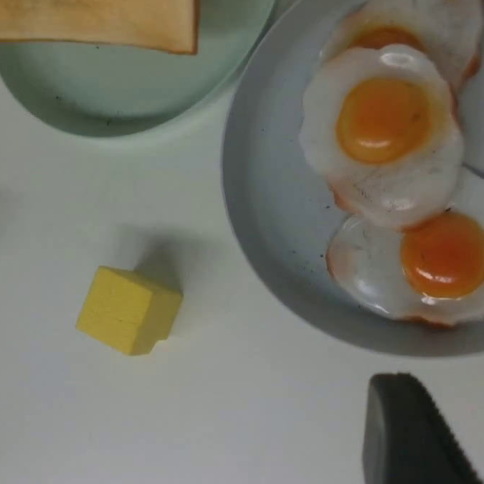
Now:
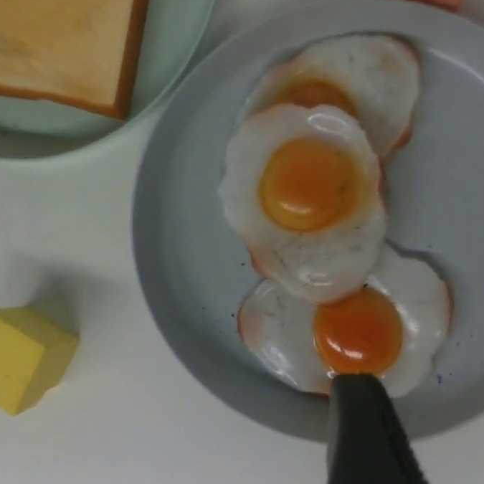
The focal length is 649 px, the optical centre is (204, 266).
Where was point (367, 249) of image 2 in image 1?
[445, 170]
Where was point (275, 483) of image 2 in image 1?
hidden
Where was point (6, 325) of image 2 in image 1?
[118, 276]
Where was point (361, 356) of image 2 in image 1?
[451, 279]
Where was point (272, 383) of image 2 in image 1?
[365, 315]
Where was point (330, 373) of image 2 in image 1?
[422, 298]
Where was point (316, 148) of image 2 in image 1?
[387, 84]
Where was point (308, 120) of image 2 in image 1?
[378, 59]
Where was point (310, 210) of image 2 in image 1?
[386, 142]
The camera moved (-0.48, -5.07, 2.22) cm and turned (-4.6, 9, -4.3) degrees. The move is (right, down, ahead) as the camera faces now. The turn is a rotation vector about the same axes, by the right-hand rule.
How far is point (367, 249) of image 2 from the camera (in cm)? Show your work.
Match in image 1: (445, 170)
Lens distortion: small
Without the rotation = (445, 170) rotated by (4.6, -9, 4.3) degrees = (345, 136)
Parallax in y = 136 - 249 = -113 px
Pixels from centre = 136 - 266 = -130 px
Depth = (focal length × move down - pixels from centre × move ahead) / parallax = (649 × (-5.07) - (-130) × 2.22) / (-113) = (-3290.43 - (-288.6)) / (-113) = -3001.83 / (-113) = 26.6 cm
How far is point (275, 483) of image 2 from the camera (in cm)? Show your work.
Match in image 1: hidden, so can't triangulate
Depth ≈ 29.0 cm
